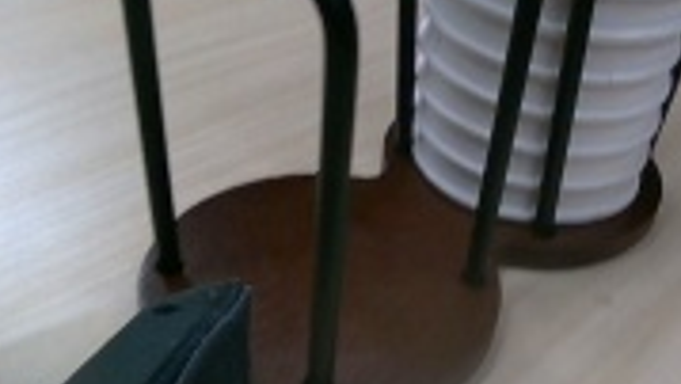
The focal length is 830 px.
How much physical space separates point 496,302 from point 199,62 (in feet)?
0.640

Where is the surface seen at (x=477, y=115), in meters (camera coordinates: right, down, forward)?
(0.044, -0.024, 0.264)

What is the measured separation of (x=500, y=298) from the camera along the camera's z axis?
0.813 ft

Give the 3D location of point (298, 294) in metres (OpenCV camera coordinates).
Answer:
(-0.011, 0.030, 0.245)

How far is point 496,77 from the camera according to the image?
0.833 ft

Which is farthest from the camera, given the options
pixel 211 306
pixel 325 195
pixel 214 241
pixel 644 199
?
pixel 644 199

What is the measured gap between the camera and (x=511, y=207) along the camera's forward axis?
10.85 inches

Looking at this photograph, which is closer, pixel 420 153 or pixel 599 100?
pixel 599 100

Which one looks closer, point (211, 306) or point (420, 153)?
point (211, 306)

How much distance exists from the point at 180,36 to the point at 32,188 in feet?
0.416

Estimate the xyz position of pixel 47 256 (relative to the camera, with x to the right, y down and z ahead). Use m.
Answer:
(-0.090, 0.021, 0.272)

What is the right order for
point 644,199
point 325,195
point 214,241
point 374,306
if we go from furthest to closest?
1. point 644,199
2. point 214,241
3. point 374,306
4. point 325,195

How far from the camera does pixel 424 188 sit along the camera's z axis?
0.293 meters

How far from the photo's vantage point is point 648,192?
29.9cm

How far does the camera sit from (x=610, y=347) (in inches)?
9.71

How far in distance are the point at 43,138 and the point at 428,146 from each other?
0.142 m

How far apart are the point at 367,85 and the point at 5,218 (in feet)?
0.525

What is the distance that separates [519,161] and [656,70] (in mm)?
51

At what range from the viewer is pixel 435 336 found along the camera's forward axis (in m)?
0.233

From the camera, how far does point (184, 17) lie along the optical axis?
0.419 metres

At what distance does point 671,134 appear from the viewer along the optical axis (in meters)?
0.356

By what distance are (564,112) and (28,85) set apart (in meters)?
0.219

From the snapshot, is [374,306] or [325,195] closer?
[325,195]
